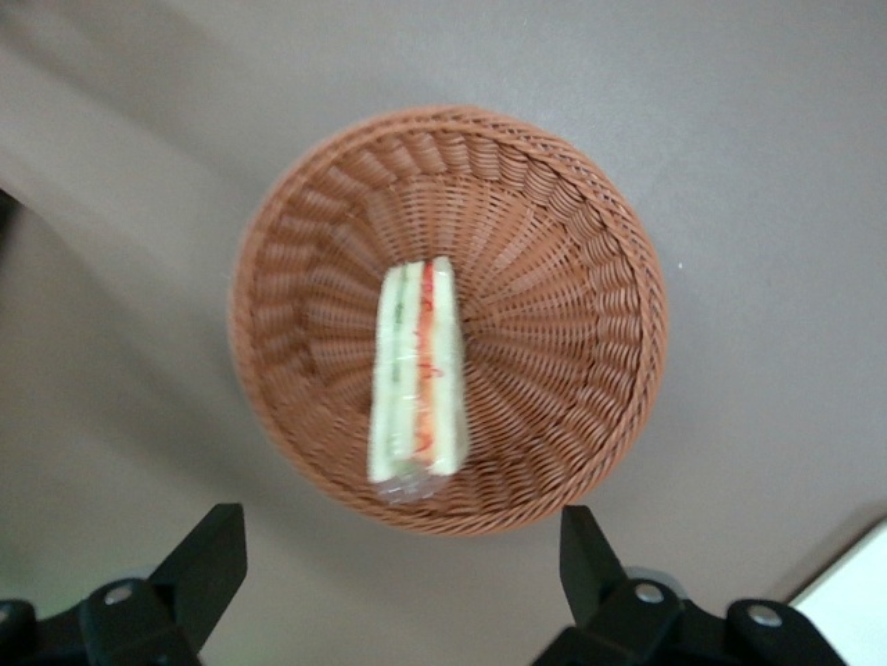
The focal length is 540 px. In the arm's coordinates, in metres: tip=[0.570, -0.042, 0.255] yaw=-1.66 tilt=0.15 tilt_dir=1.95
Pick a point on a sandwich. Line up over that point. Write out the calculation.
Sandwich: at (416, 378)
Where the gripper would land: (472, 336)
Gap right in the image ≈ -0.027 m
Gap up in the image ≈ -0.009 m
Image right, in the arm's axes = (cos(yaw), sin(yaw)) = (cos(-1.66), sin(-1.66)) = (-0.089, -0.996)
Image up, in the arm's axes = (-sin(yaw), cos(yaw)) = (0.996, -0.089)
Move = gap right × image right + gap up × image up = -0.027 × (-0.089, -0.996) + (-0.009) × (0.996, -0.089) = (-0.007, 0.028) m
Goal = tip + move = (0.570, -0.042) + (-0.007, 0.028) = (0.563, -0.014) m
Length of the move = √((-0.007)² + 0.028²) = 0.029 m
Lined up before moving (within 0.02 m)? 0.029 ≥ 0.02, so no
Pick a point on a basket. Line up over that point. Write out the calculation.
Basket: at (611, 224)
Where the gripper would land: (472, 336)
Gap right in the image ≈ 0.088 m
Gap up in the image ≈ 0.081 m
Image right, in the arm's axes = (cos(yaw), sin(yaw)) = (cos(-1.66), sin(-1.66)) = (-0.089, -0.996)
Image up, in the arm's axes = (-sin(yaw), cos(yaw)) = (0.996, -0.089)
Move = gap right × image right + gap up × image up = 0.088 × (-0.089, -0.996) + 0.081 × (0.996, -0.089) = (0.073, -0.095) m
Goal = tip + move = (0.570, -0.042) + (0.073, -0.095) = (0.643, -0.137) m
Length of the move = √(0.073² + (-0.095)²) = 0.120 m
Lined up before moving (within 0.02 m)? 0.120 ≥ 0.02, so no
